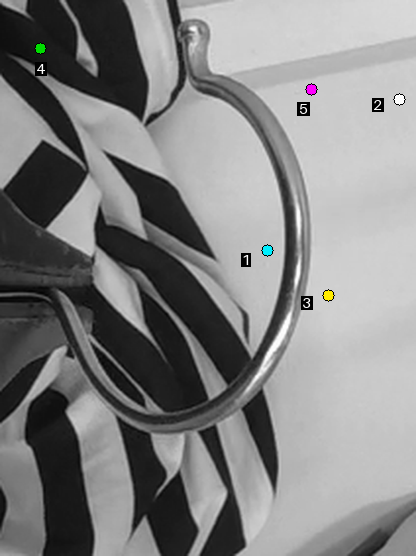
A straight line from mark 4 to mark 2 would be 18.8 centimetres long.
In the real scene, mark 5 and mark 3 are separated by 9.9 centimetres, point to point.
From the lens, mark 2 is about 37.3 centimetres away.
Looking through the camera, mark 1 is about 36.2 centimetres away.
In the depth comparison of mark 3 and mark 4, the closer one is mark 4.
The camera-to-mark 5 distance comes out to 35.4 centimetres.
